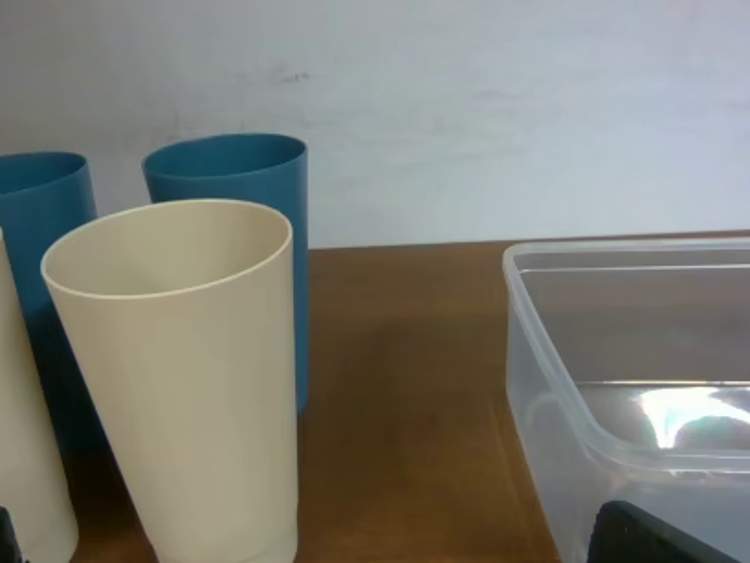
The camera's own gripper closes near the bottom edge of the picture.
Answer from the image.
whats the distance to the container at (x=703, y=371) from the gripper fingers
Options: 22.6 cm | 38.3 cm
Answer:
38.3 cm
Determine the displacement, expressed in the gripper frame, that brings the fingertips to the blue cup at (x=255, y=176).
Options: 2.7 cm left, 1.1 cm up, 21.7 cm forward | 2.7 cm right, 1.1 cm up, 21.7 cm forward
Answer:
2.7 cm left, 1.1 cm up, 21.7 cm forward
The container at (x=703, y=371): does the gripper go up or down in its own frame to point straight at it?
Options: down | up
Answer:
down
